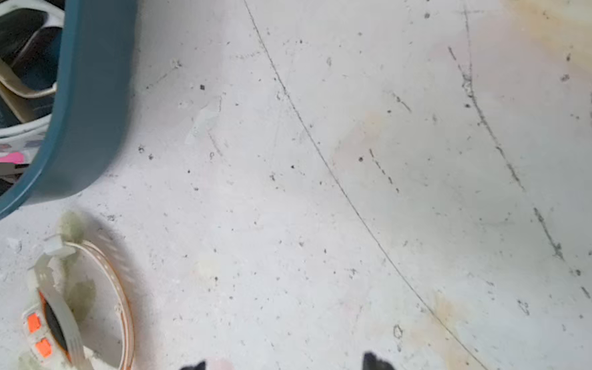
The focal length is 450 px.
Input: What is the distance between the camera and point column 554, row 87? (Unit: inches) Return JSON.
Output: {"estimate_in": 7.4}
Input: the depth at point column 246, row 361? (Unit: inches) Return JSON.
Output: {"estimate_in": 8.3}
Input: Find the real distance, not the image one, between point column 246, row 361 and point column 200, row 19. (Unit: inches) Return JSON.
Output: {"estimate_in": 6.0}
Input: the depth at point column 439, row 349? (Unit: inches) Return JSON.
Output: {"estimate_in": 7.7}
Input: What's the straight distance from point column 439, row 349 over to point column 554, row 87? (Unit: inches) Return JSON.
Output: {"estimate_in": 4.4}
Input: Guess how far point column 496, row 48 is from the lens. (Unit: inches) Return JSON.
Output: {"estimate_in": 7.6}
